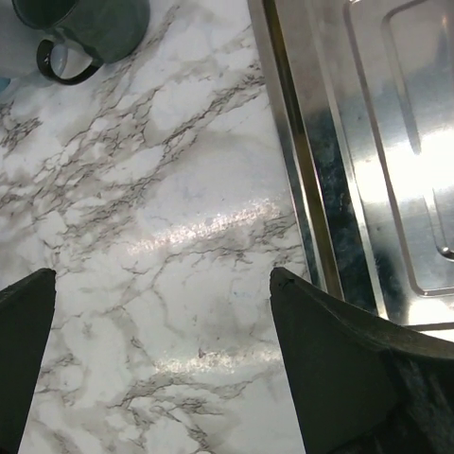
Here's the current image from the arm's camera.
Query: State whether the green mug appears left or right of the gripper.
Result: Left.
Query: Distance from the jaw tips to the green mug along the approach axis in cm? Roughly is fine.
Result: 25 cm.
